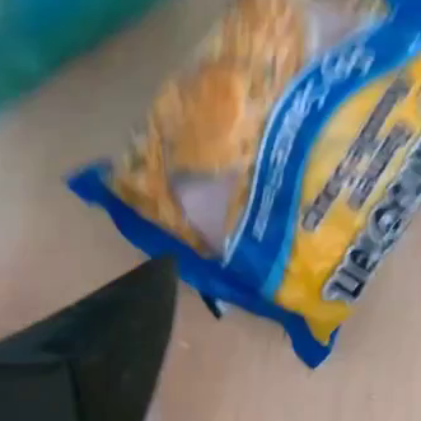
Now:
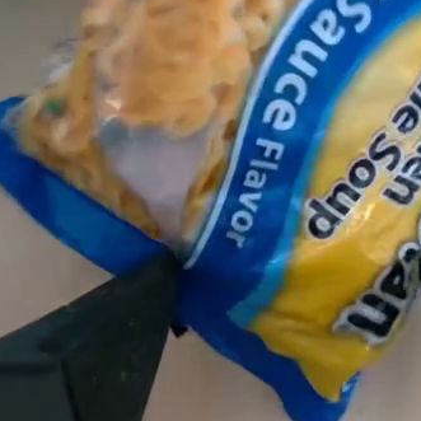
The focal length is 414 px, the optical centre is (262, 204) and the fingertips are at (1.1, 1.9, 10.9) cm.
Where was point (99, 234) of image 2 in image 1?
[165, 251]
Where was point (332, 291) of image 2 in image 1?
[320, 268]
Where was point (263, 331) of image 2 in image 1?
[280, 297]
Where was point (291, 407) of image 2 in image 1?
[299, 348]
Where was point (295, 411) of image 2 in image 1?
[301, 351]
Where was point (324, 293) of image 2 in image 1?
[315, 269]
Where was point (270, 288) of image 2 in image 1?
[281, 267]
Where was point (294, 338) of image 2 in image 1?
[299, 301]
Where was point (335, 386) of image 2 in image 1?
[326, 334]
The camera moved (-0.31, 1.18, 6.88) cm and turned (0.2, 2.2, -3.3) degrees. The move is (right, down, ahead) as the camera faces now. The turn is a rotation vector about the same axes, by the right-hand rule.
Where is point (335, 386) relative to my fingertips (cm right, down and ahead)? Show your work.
Same point in image 1: (326, 334)
Lens distortion: small
Corrected for the turn = (326, 334) rotated by (-0.2, -2.2, 3.3) degrees = (302, 338)
Disparity in y = 338 - 386 = -48 px
Pixels from centre = 338 - 204 = 134 px
Depth = (focal length × move down - pixels from centre × move ahead) / disparity = (414 × 1.18 - 134 × 6.88) / (-48) = (488.52 - 921.92) / (-48) = -433.4 / (-48) = 9.0 cm
Right of the camera = (x - centre x) × depth / focal length = (335 - 262) × 9.0 / 414 = 1.6 cm
Down from the camera = (y - centre y) × depth / focal length = (386 - 204) × 9.0 / 414 = 4.0 cm
Offset = (right, down, depth) - fingertips = (1.6, 4.0, 9.0) - (1.1, 1.9, 10.9) = (0.5, 2.1, -1.9) cm
Would the fingertips close on that exact spot? maybe
